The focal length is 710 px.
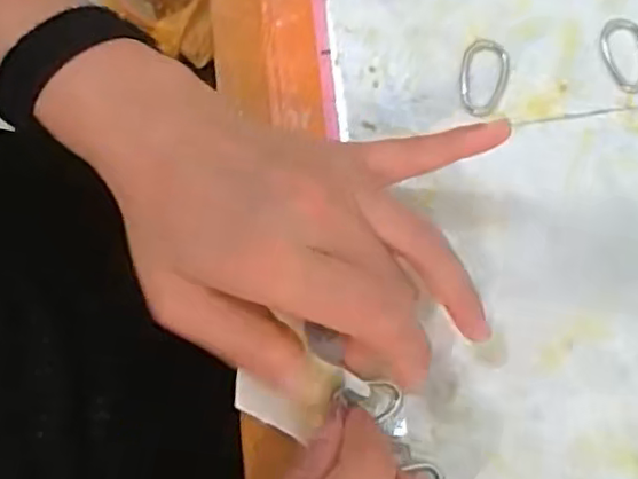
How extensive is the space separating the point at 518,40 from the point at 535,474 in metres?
0.178

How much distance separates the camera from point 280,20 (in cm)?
31.8

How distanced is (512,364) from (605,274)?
54 mm

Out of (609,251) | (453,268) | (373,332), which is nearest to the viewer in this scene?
(373,332)

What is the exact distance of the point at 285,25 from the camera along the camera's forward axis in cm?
31.6

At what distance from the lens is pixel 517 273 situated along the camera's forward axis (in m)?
0.288

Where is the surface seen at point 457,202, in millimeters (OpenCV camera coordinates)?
(58, -16, 293)

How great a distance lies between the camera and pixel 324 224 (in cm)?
23.3

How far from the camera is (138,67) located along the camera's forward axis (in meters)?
0.280

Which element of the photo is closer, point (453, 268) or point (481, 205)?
point (453, 268)

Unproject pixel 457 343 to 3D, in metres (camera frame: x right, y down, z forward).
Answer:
(0.055, 0.041, 0.283)

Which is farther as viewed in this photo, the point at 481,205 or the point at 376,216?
the point at 481,205

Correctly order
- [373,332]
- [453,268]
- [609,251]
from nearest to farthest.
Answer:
[373,332] → [453,268] → [609,251]

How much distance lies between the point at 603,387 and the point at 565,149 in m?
0.098

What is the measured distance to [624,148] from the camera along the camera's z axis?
0.962 feet

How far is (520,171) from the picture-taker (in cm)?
29.4

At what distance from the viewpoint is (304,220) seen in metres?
0.232

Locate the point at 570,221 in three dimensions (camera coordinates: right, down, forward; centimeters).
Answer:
(10.6, -0.7, 29.0)

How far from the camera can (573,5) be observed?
30.4cm

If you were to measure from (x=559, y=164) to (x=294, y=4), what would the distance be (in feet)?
0.452

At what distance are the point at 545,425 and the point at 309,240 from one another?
0.402 ft
